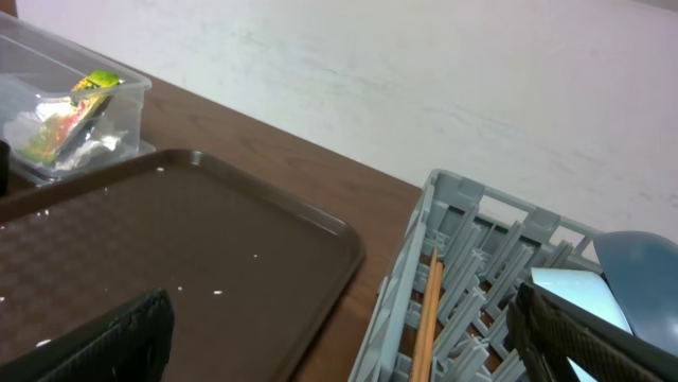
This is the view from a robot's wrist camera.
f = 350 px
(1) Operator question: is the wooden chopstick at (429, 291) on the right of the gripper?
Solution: Yes.
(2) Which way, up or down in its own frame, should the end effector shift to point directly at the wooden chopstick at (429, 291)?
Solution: down
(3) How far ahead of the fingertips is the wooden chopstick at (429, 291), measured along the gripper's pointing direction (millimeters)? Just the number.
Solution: 211
